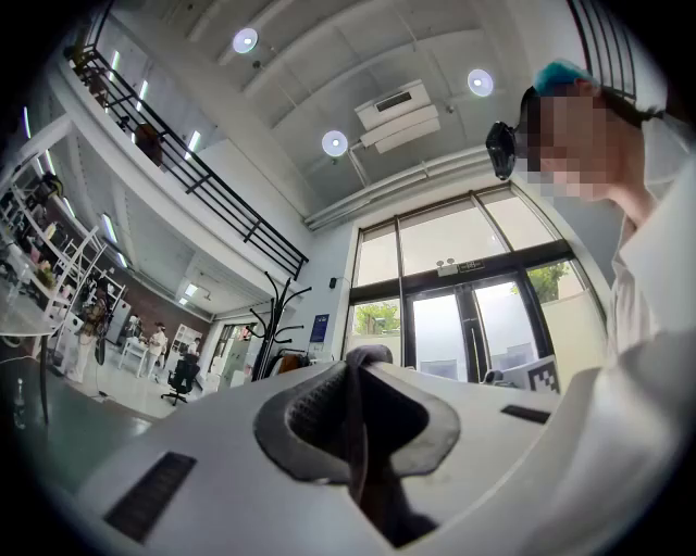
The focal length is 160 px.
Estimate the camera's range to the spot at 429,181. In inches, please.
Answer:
Roughly 115.7 inches
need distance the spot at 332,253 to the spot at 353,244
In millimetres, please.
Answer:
Roughly 495 millimetres
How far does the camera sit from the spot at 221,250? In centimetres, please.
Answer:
Roughly 204.8 centimetres
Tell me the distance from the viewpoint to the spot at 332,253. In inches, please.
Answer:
Roughly 134.8 inches
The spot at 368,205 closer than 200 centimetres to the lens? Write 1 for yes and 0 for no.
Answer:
0
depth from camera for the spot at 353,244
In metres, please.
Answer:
Roughly 3.433 metres
